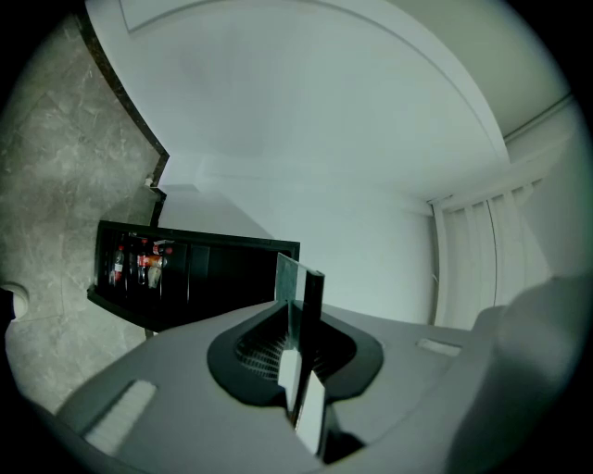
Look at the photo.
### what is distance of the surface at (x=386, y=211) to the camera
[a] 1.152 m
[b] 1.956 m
a

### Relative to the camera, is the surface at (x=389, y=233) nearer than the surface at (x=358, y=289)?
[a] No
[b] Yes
a

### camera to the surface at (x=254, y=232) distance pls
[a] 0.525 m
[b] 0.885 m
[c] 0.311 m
b

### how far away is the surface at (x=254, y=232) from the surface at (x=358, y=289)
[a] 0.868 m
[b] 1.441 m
a

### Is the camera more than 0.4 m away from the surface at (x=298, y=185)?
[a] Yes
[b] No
a

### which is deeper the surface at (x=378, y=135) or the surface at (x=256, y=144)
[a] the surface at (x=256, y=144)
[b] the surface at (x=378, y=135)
a

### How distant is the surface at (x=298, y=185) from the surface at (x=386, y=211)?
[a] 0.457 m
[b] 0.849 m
b

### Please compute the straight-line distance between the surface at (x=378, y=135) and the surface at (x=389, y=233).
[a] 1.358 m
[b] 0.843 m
b

